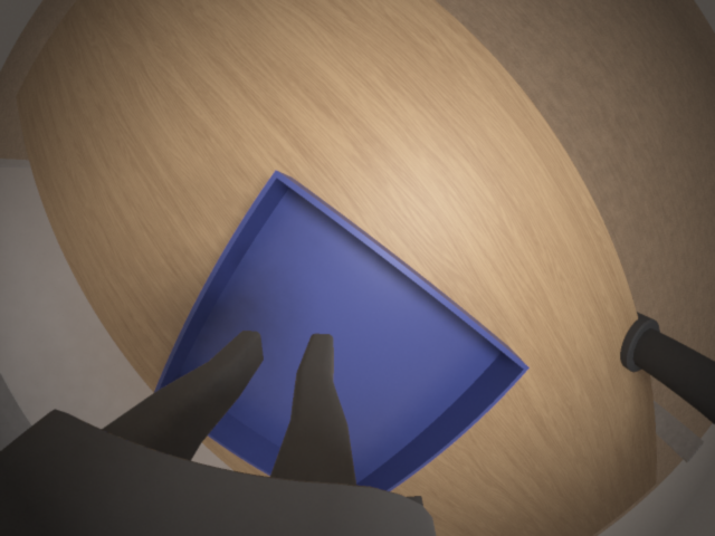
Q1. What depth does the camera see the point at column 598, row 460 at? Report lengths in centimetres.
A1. 36.1 cm

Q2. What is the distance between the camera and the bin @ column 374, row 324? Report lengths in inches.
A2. 12.6 in

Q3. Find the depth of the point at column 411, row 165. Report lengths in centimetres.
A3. 29.2 cm

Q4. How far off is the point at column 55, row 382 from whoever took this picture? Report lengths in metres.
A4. 0.343 m

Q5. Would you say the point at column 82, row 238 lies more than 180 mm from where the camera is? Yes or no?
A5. Yes

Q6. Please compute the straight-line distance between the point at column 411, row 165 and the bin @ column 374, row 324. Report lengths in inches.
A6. 6.8 in

